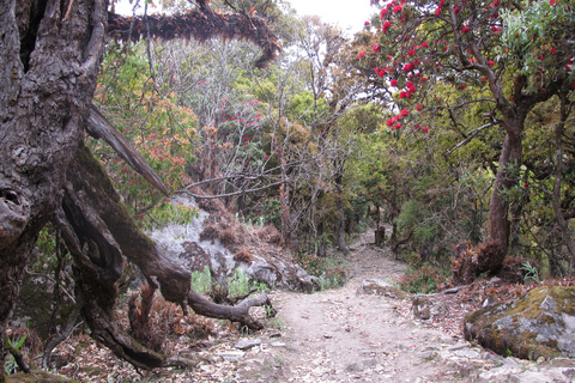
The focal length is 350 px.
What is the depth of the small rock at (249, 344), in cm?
476.6
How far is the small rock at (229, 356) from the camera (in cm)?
435.5
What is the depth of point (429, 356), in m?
4.277
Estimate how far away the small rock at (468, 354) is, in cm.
394.0
